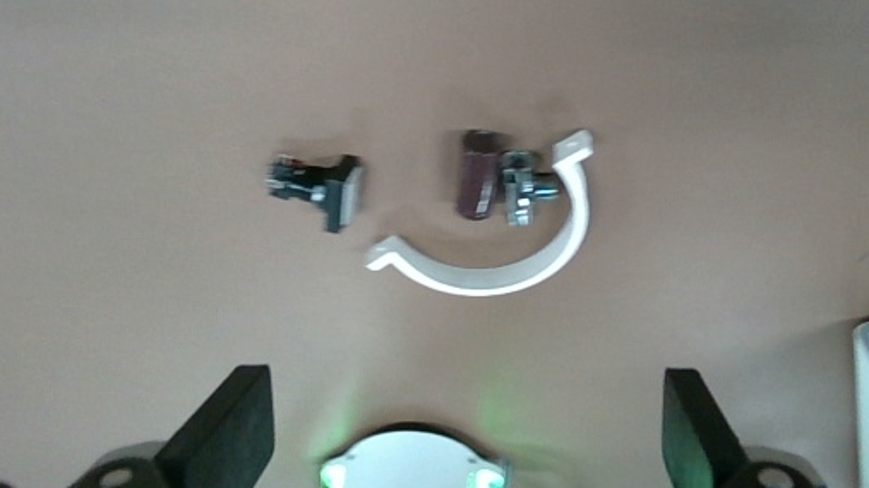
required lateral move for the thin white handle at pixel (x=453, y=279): Left.
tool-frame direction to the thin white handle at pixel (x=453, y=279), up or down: Down.
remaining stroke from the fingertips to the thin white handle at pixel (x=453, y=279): 36.9 centimetres.
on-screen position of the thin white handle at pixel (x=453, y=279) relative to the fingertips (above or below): Above.
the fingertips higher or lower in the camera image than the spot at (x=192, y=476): Higher.
